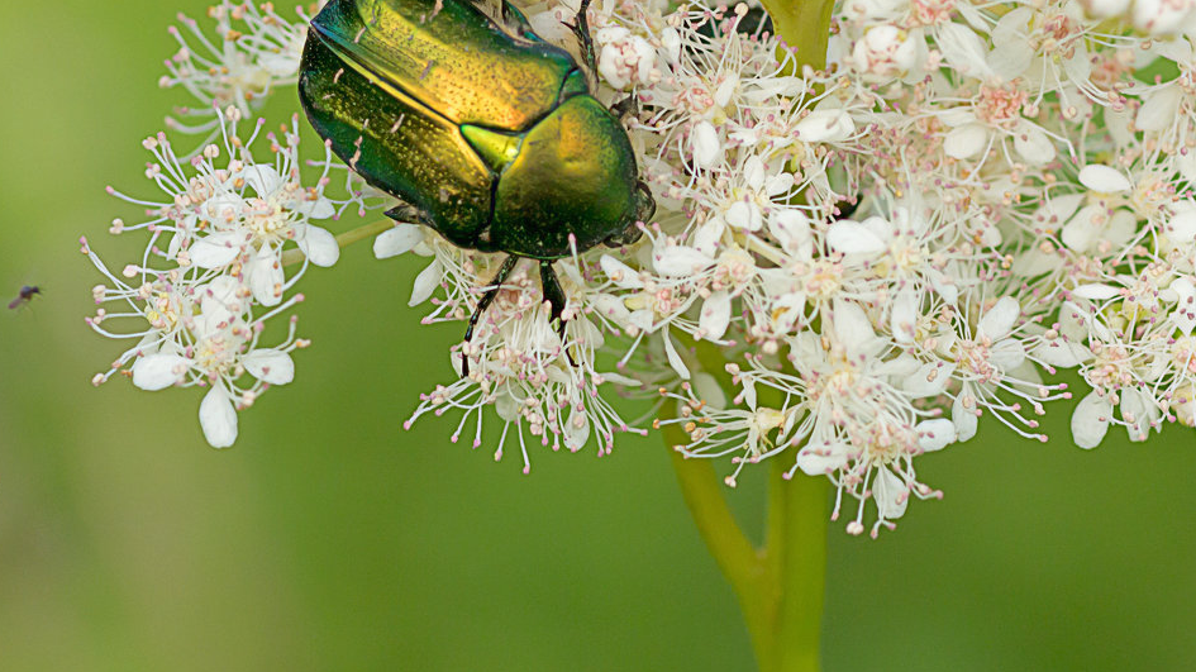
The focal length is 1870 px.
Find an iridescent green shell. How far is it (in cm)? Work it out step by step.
Pixel: (466, 122)
Endpoints: (311, 22), (630, 224)
Size in pixels = √((630 - 311)² + (224 - 22)²) = 378 px
Real size ≈ 1.7 cm
Distance from the camera = focal length × real size / size in pixels = 1870 × 1.7 / 378 = 8.4 cm
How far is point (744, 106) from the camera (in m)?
0.08
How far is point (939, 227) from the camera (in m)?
0.08
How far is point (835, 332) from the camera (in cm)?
8.1
